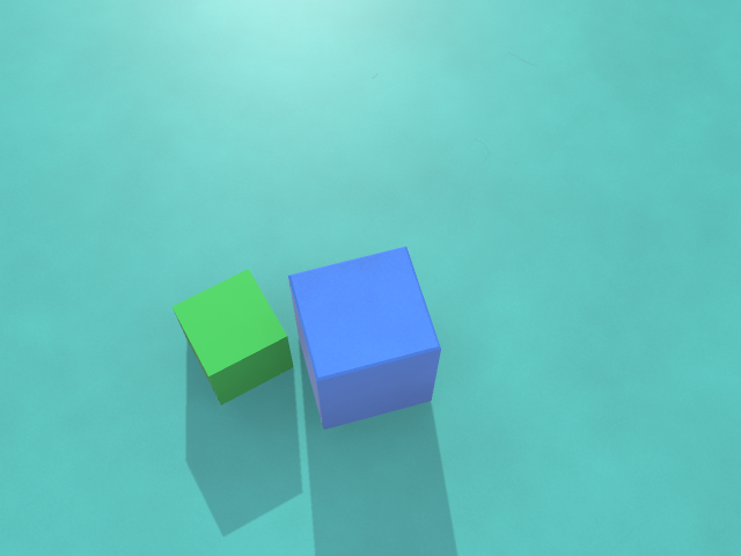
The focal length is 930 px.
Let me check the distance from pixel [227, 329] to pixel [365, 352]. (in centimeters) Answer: 5.7
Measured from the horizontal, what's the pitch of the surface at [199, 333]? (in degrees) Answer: 0
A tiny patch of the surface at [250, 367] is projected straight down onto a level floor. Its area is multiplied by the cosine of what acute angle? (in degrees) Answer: 90
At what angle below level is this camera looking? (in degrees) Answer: 64
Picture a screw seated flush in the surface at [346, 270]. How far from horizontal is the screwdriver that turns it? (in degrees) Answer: 90
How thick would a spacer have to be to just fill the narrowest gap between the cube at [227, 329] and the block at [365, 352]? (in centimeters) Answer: 0.5
